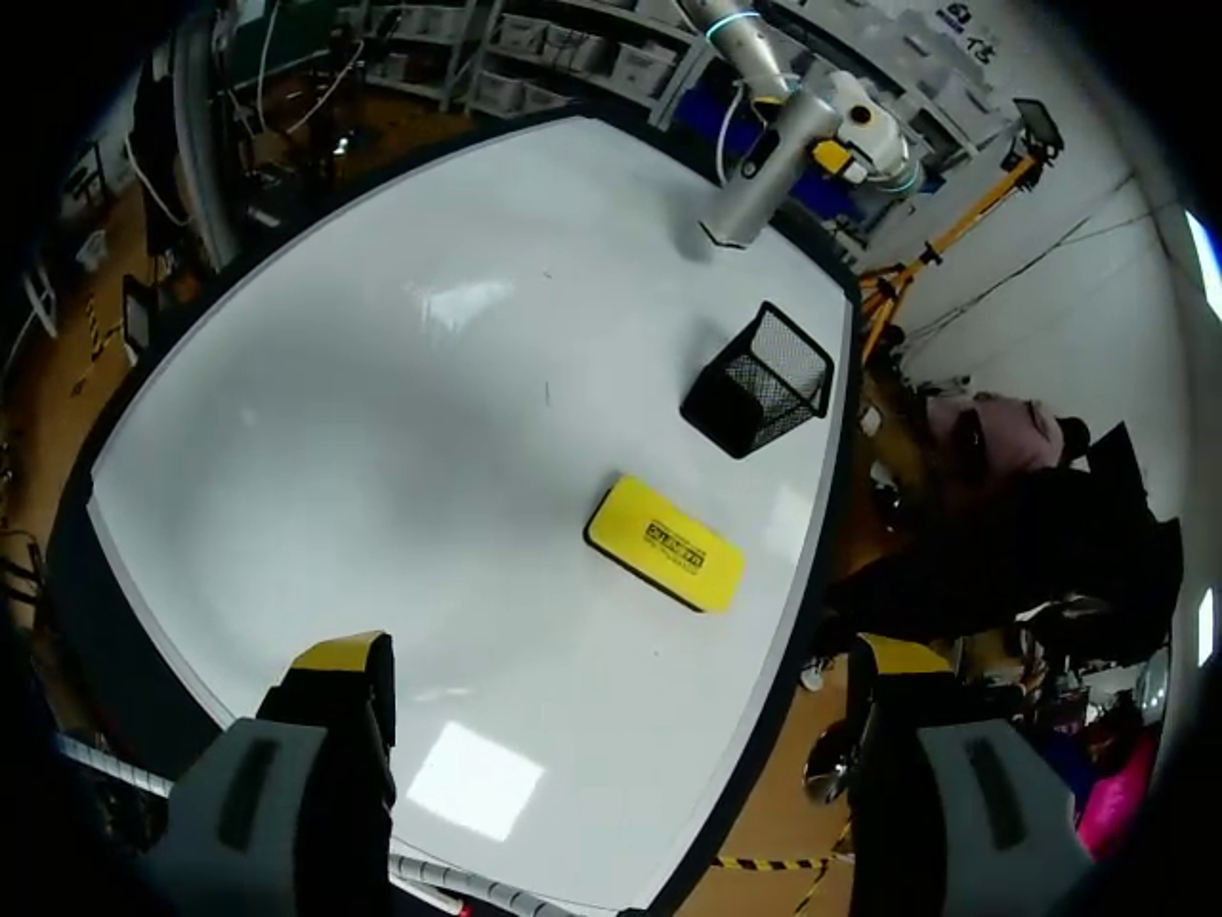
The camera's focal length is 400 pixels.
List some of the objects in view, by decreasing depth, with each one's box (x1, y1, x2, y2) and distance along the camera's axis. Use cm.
yellow whiteboard eraser: [584, 476, 745, 611], 26.2 cm
black mesh pen holder: [680, 302, 834, 458], 25.0 cm

